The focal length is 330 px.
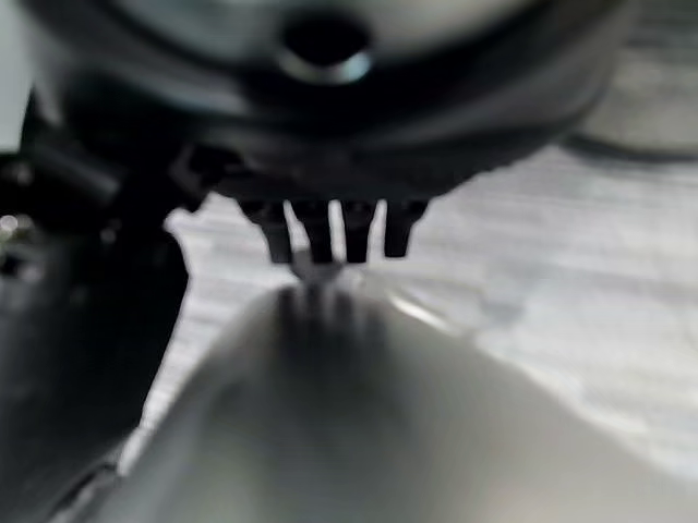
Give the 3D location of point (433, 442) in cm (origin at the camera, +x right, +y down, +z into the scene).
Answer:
(1.8, 3.6, 6.9)

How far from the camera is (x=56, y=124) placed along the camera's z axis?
5.3cm

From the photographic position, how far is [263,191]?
0.243 feet

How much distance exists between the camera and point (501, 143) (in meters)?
0.061

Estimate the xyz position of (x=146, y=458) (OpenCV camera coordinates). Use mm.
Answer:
(-45, 41, 73)

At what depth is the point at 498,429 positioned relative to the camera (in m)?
0.102

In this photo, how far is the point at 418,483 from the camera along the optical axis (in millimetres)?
62

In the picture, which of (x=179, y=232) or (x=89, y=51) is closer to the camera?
(x=89, y=51)

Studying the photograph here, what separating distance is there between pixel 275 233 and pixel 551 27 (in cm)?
10.5

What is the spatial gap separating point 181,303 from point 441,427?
0.208 ft

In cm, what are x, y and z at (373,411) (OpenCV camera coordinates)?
(0.5, 2.8, 6.6)

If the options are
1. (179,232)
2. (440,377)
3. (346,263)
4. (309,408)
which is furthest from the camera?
(179,232)

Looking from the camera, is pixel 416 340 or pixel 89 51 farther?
pixel 416 340

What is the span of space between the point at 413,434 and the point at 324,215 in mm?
75

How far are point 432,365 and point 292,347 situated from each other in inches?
1.70

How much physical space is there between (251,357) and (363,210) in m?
0.059

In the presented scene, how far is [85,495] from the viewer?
65mm

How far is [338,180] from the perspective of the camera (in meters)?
0.069

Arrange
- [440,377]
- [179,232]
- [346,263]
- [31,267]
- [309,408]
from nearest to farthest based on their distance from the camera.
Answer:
[31,267] → [309,408] → [440,377] → [346,263] → [179,232]

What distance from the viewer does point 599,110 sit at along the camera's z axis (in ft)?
1.674

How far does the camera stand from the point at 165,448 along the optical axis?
5.6 cm

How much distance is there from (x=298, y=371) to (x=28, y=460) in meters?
0.061

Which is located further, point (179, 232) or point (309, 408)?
point (179, 232)
